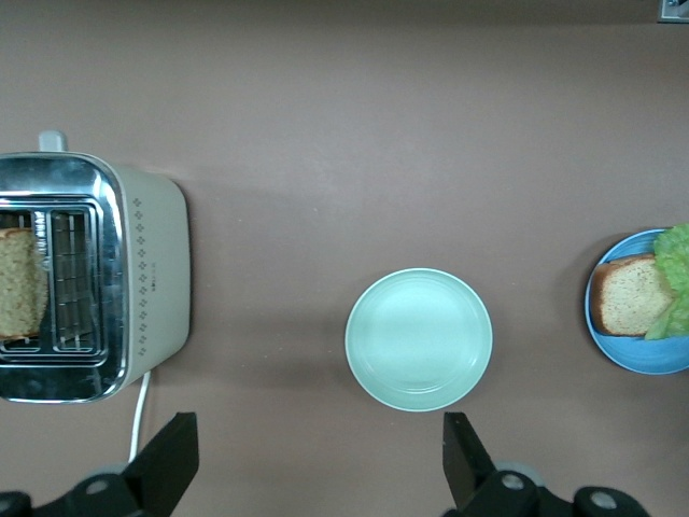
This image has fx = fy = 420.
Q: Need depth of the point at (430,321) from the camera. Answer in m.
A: Approximately 0.582 m.
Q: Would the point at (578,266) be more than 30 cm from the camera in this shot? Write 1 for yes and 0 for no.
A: 1
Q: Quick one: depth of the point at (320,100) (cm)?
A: Approximately 56.8 cm.
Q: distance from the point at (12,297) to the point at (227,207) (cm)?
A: Approximately 26.4 cm.
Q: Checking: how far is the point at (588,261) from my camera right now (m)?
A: Approximately 0.580 m.
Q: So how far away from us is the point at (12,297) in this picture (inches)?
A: Approximately 15.6 in.
